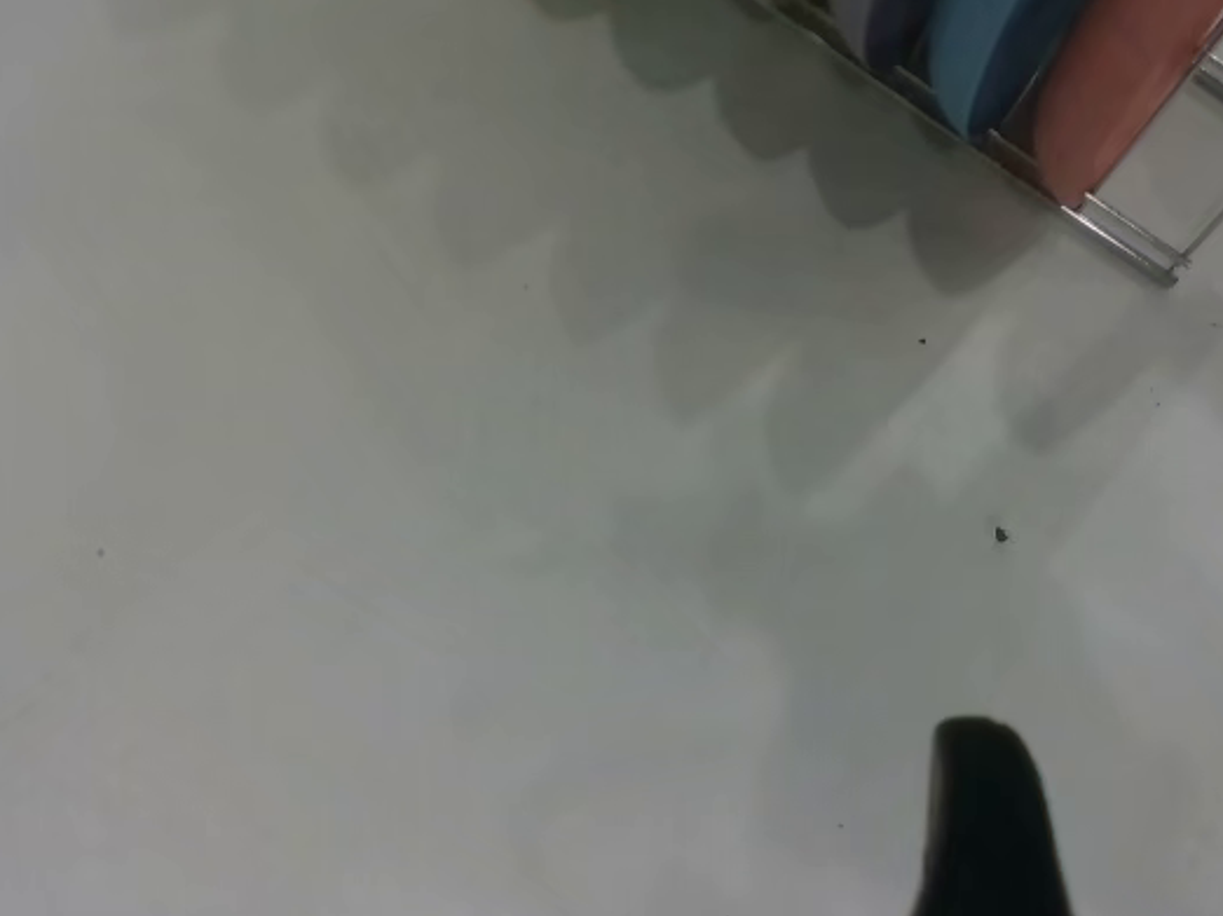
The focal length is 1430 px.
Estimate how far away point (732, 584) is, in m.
0.404
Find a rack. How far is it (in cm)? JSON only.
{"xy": [1135, 247], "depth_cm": 48.6}
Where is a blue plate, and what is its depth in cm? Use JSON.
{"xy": [1008, 10], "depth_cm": 33.1}
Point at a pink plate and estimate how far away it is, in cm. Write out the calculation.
Location: (1149, 45)
Edge pixels: (1084, 7), (1188, 71)
Size in the image = √((1188 - 1084)² + (71 - 7)²) = 122 px
Physical size ≈ 3.1 cm
Depth = focal length × physical size / size in the image = 1430 × 3.1 / 122 = 36.3 cm
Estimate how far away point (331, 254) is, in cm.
41.0
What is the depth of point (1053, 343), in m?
0.464
